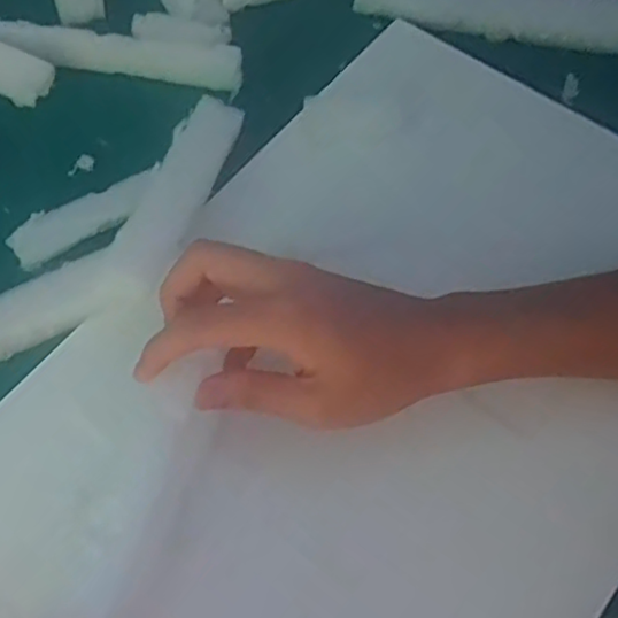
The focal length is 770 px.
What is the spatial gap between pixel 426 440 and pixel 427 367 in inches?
2.37

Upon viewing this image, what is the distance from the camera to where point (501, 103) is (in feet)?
1.702

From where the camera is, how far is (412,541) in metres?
0.389

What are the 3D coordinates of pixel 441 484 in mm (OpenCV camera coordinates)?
(67, 90, 399)

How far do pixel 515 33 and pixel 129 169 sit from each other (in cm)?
28.5

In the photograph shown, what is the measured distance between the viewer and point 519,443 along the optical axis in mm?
406

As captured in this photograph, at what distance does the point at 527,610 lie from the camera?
0.379 metres

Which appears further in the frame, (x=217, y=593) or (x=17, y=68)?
(x=17, y=68)

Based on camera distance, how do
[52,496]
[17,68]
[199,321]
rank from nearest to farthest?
[199,321]
[52,496]
[17,68]

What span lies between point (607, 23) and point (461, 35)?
0.094 metres

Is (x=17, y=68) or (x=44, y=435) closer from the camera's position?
(x=44, y=435)

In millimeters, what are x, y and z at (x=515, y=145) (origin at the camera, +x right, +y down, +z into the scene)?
(133, -106, 515)

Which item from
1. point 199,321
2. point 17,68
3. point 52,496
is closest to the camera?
point 199,321

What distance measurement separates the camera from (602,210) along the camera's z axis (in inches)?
19.92

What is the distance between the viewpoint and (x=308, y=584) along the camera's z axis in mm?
376

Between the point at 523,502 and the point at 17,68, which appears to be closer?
the point at 523,502

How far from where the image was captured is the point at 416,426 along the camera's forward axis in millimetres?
405

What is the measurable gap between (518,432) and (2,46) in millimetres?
407

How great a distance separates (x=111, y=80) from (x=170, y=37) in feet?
0.165

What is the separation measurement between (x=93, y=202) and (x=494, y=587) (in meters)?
0.310

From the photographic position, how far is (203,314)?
0.350m

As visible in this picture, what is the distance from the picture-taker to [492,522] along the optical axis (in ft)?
1.298

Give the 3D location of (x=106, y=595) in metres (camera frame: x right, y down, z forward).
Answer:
(-0.098, 0.139, 0.363)
